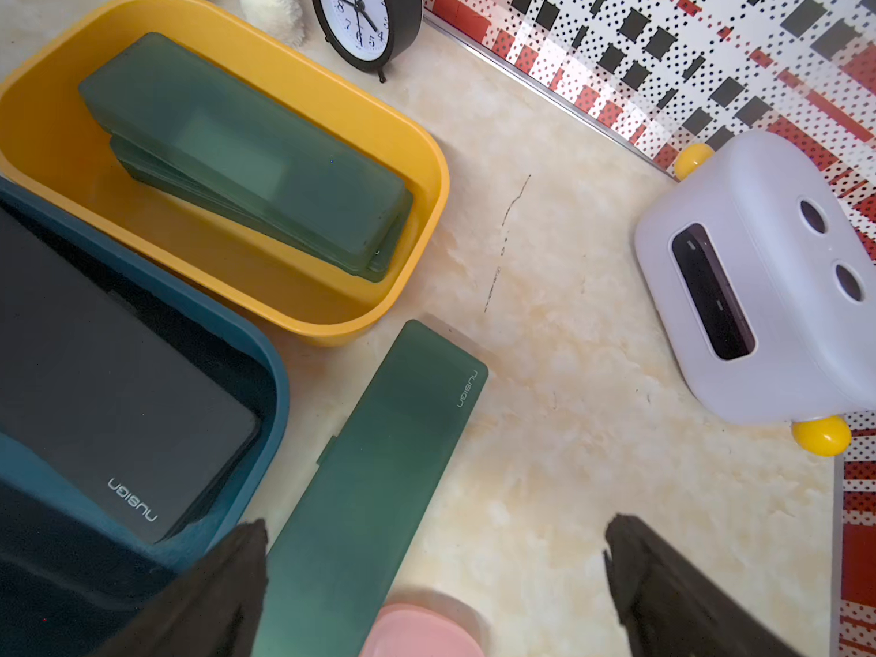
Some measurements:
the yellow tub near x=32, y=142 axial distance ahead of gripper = 18.9 centimeters
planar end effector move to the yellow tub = left by 24.2 centimeters, then up by 7.8 centimeters
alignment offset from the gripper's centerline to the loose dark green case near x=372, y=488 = left by 3.9 centimeters, then down by 9.9 centimeters
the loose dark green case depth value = 23.8 centimeters
